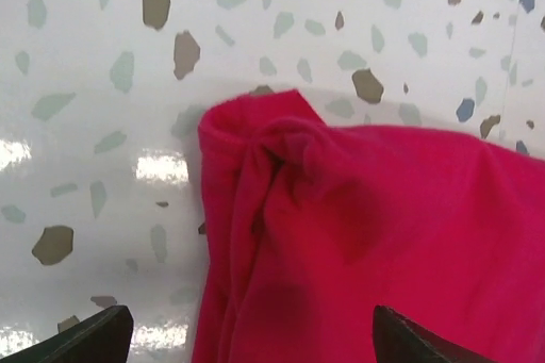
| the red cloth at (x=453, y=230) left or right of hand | right |
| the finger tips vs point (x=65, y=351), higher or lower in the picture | higher |
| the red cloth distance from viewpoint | 21.5 cm |
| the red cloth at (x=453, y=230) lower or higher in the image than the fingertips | higher |
